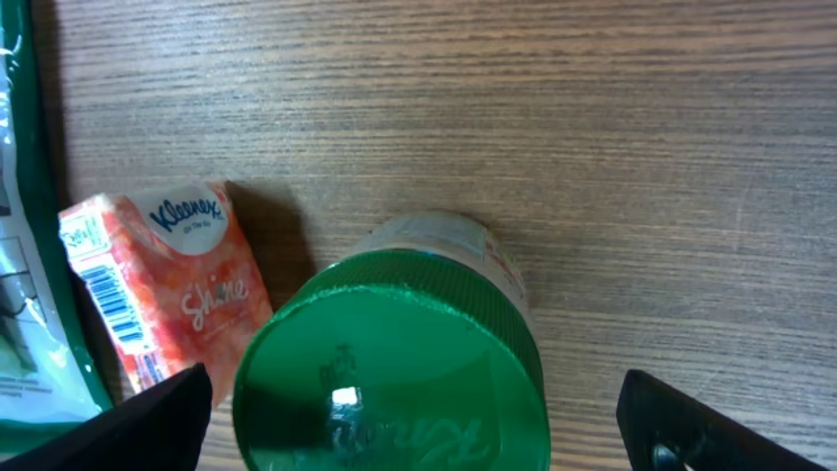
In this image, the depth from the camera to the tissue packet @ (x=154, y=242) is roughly 128 millimetres.
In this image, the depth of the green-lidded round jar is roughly 81 millimetres.
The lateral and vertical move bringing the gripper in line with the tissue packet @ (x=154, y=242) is 79 millimetres to the left and 16 millimetres up.
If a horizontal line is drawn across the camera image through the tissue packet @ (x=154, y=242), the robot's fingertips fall below it.
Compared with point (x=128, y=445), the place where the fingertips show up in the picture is higher.
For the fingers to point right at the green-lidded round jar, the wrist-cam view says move up.
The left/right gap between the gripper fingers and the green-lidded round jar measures 4 millimetres to the left.
